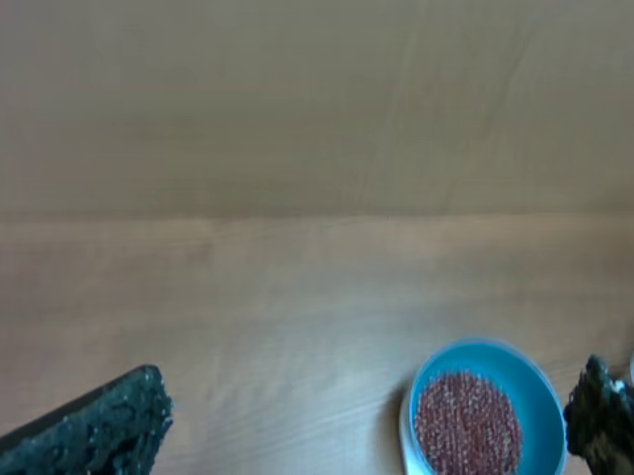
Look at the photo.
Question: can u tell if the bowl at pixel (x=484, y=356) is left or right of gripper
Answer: right

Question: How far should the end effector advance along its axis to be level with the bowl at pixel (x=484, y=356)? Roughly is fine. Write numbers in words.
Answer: thirty-two centimetres

